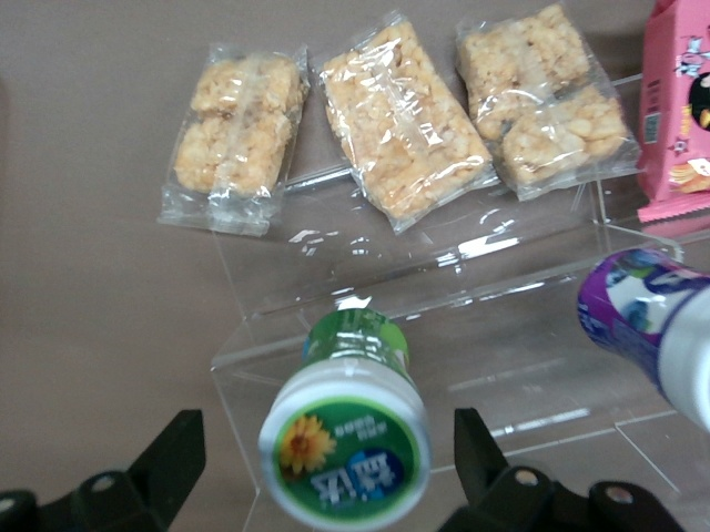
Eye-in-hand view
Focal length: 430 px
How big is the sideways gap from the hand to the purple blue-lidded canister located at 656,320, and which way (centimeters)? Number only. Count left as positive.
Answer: -11.1
